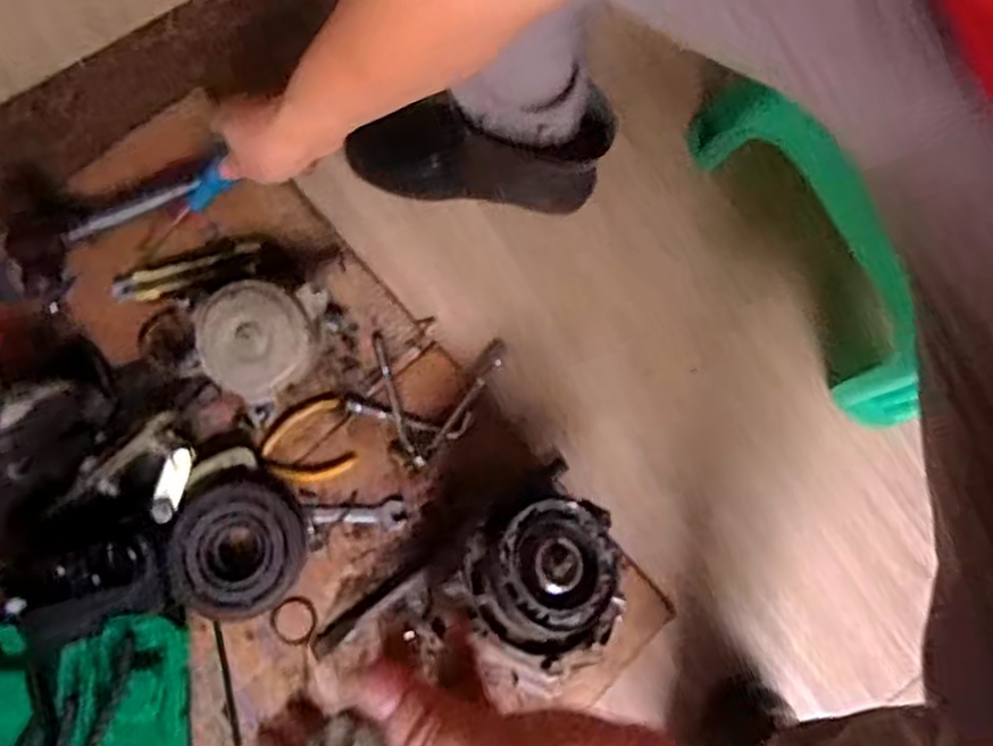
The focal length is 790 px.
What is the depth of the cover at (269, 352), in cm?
71.8
